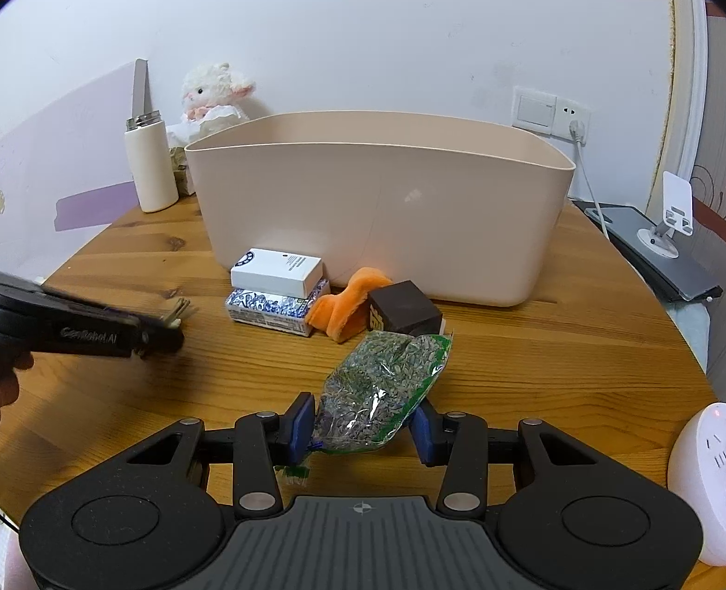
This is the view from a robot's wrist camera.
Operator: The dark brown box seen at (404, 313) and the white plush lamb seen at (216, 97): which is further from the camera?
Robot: The white plush lamb.
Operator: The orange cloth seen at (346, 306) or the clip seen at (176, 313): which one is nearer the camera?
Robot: The orange cloth.
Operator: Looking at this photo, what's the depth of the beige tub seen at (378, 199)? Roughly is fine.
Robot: About 21cm.
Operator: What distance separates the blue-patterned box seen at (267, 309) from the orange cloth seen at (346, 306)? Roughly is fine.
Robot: About 5cm.
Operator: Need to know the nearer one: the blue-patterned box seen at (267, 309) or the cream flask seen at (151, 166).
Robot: The blue-patterned box.
